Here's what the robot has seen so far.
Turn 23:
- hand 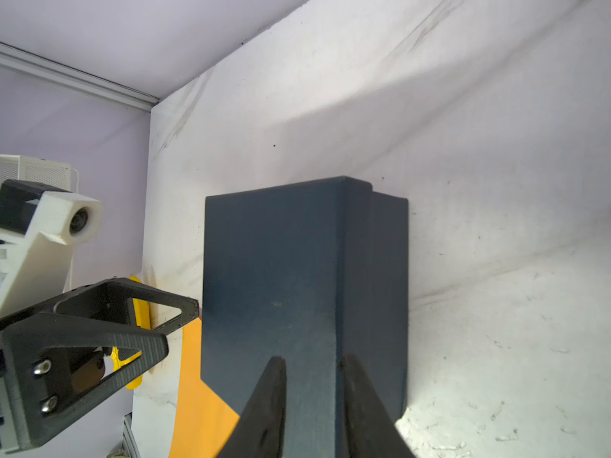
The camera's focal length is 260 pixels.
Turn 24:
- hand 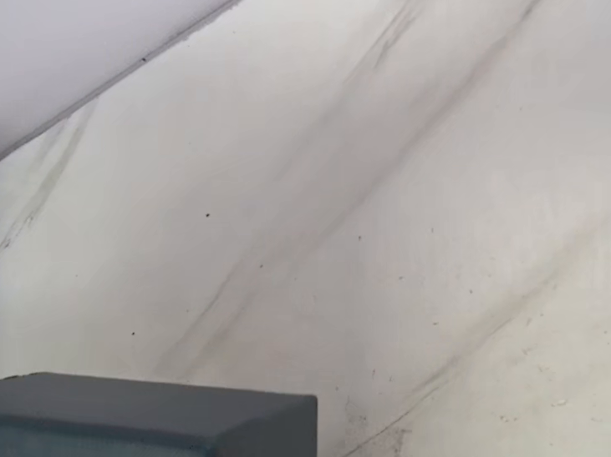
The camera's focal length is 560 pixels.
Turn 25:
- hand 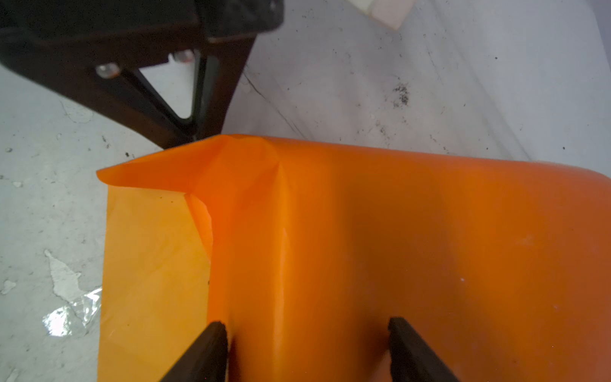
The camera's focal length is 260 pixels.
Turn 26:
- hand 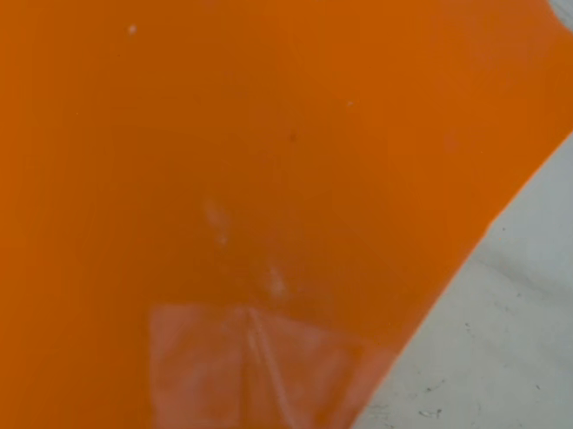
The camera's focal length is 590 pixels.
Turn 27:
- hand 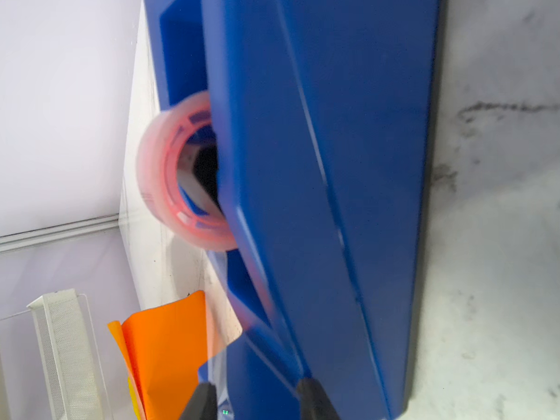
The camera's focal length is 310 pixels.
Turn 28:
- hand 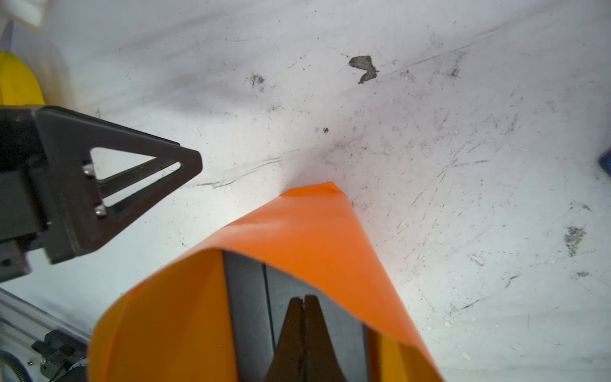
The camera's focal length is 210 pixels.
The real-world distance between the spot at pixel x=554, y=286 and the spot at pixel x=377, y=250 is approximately 16.7 cm.
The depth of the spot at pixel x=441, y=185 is 22.3 cm.
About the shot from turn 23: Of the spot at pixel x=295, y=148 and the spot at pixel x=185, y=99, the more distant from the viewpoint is the spot at pixel x=185, y=99.
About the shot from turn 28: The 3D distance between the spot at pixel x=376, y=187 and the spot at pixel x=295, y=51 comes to 16.9 cm.
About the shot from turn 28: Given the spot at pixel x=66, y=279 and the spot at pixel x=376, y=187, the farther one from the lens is the spot at pixel x=66, y=279.
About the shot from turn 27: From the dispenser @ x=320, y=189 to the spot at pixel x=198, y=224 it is 3.2 cm.
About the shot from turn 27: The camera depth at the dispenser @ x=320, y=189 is 7.7 cm.
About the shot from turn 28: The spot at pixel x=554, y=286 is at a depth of 20.8 cm.
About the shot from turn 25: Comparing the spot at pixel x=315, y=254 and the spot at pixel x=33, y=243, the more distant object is the spot at pixel x=33, y=243.
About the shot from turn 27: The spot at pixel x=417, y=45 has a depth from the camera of 8.3 cm.
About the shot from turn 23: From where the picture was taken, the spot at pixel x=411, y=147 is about 16.4 cm away.
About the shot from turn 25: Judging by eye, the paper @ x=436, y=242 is 10.6 cm from the camera.
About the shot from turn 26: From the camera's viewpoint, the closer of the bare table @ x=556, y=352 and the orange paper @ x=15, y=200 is the orange paper.
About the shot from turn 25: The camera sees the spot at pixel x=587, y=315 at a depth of 12.5 cm.
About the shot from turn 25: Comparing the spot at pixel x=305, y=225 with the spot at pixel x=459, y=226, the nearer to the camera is the spot at pixel x=305, y=225.
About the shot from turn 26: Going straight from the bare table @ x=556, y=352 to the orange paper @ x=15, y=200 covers 28.9 cm.
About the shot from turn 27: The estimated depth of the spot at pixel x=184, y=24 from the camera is 8.8 cm.
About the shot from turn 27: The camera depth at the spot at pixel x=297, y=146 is 7.1 cm.
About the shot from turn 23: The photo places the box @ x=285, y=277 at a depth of 13.2 cm.
